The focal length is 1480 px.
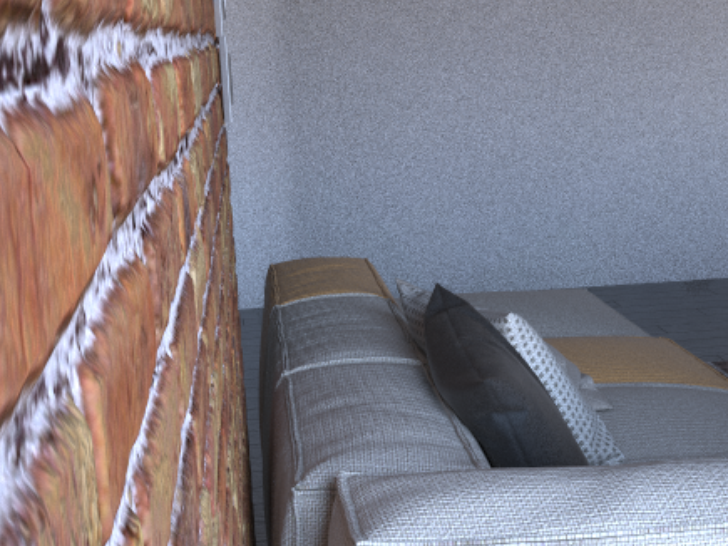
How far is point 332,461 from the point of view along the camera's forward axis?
6.41ft

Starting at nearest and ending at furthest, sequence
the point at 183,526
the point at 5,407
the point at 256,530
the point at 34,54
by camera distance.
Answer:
1. the point at 5,407
2. the point at 34,54
3. the point at 183,526
4. the point at 256,530

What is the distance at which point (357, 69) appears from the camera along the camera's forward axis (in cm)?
670

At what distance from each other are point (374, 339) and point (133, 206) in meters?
2.23

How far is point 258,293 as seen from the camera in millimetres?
6818

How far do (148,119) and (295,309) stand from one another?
100 inches

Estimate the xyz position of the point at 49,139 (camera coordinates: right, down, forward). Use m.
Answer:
(-0.07, -0.03, 0.32)

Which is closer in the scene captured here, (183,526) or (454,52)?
(183,526)

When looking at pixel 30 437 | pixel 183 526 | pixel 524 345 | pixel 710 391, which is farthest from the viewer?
pixel 710 391

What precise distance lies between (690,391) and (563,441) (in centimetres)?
106

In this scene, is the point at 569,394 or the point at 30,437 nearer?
the point at 30,437

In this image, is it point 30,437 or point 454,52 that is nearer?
point 30,437

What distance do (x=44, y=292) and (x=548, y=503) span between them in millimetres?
1454

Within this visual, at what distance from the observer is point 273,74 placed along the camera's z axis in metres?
6.68

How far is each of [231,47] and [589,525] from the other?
5211 millimetres

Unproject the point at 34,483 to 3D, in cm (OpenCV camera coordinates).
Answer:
(-6, 4, 28)

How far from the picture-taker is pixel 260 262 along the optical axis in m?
6.80

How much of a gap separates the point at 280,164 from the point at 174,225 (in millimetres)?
5992

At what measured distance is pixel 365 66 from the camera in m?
6.70

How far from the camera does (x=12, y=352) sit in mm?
251

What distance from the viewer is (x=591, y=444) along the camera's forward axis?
2598mm

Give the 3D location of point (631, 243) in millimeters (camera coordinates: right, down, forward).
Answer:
(1253, -136, 6917)

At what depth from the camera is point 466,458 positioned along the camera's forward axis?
78.7 inches
